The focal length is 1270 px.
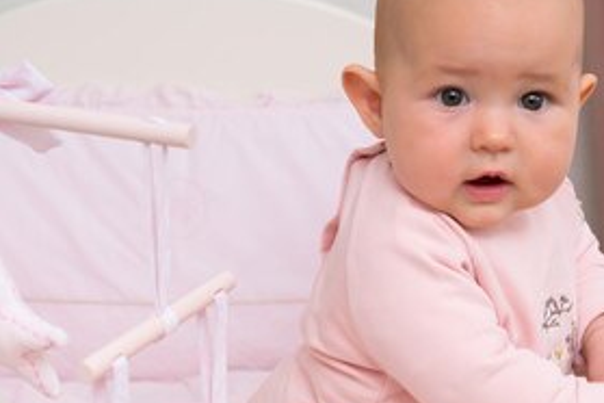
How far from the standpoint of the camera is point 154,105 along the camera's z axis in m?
1.48

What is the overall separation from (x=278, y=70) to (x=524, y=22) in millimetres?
780

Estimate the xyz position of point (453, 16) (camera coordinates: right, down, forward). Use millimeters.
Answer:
(95, -116, 800)

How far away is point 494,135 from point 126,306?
72cm

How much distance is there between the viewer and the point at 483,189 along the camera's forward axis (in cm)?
85

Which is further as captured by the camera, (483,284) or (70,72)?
(70,72)

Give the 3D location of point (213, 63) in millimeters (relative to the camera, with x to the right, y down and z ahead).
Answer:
(-109, -169, 1563)

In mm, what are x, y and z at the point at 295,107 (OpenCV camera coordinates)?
(-8, -110, 1491)

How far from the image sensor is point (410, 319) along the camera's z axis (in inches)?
32.7

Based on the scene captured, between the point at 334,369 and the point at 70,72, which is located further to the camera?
the point at 70,72

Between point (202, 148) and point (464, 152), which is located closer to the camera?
point (464, 152)

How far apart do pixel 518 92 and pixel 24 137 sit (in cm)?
32

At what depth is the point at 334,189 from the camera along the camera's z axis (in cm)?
144

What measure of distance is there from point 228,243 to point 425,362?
634 millimetres

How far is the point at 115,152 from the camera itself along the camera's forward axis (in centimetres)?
146

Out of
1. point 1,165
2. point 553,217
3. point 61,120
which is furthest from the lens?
point 1,165

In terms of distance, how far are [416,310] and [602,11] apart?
75 centimetres

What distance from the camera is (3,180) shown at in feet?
4.75

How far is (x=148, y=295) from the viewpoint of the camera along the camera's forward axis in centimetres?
143

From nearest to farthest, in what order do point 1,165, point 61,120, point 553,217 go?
point 61,120 → point 553,217 → point 1,165

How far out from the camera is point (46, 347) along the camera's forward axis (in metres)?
0.80

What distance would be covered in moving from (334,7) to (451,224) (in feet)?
2.44

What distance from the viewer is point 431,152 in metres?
0.83
